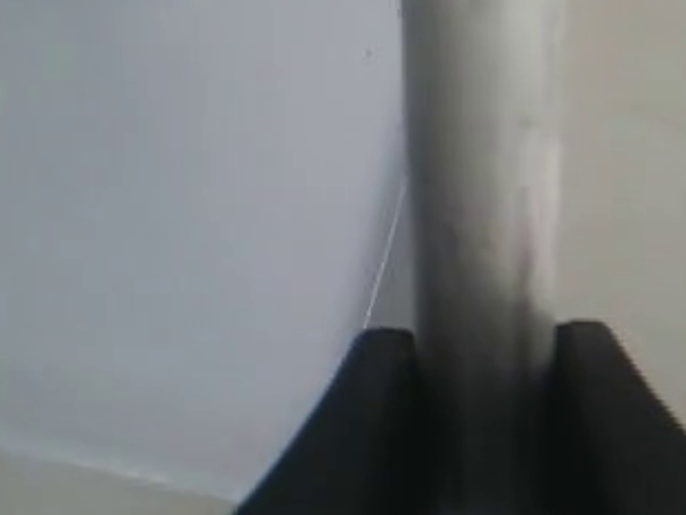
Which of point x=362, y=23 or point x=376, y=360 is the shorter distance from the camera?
Point x=376, y=360.
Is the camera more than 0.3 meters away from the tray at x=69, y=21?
No.
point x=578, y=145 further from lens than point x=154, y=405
No.
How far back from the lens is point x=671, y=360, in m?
0.227 meters.
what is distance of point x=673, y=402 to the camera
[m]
0.232 meters.
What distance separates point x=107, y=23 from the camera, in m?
0.205 meters.
